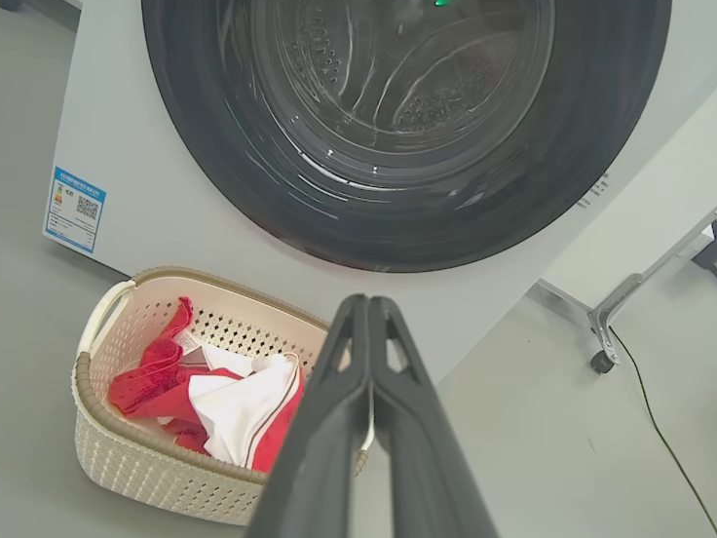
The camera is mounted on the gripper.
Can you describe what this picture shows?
A gripper points toward a basket of red and white fabric items sitting on a grey floor in front of a white front-loading washing machine with a dark round door.

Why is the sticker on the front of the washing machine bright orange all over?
The sticker isn't orange all over; it is mainly blue and white.

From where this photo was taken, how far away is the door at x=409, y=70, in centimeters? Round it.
~43 centimeters

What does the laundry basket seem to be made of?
Woven-look plastic

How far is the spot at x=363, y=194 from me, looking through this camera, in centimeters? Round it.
~46 centimeters

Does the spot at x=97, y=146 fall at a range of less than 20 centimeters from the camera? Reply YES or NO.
NO

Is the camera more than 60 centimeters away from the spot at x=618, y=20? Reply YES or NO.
NO

